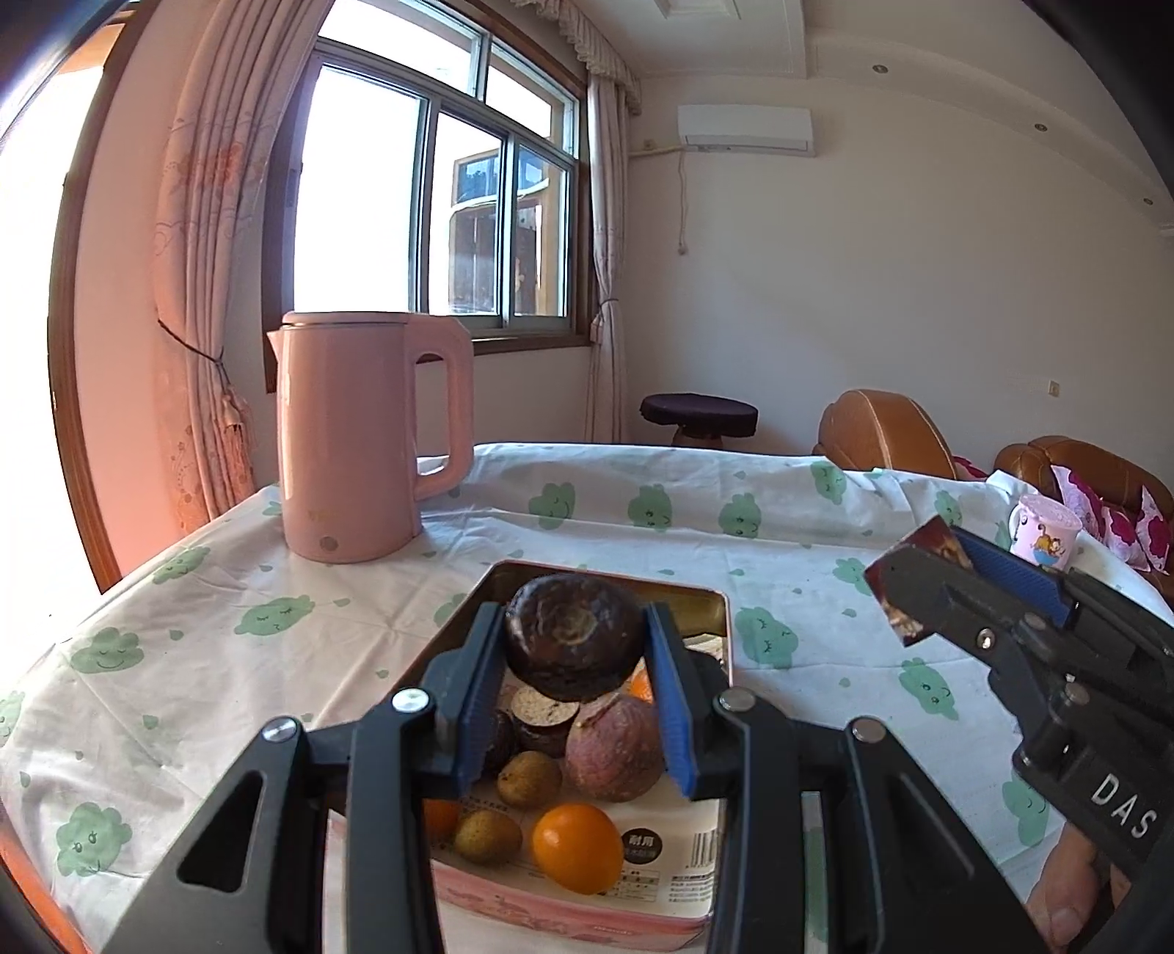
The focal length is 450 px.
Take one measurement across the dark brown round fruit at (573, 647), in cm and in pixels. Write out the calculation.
True span ~ 3.4 cm
Edge pixels: (570, 702), (579, 573)
Span in the image = sqrt((579 - 570)**2 + (702 - 573)**2) = 129 px
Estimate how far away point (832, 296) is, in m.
2.004
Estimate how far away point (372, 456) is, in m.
0.352
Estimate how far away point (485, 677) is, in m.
0.089
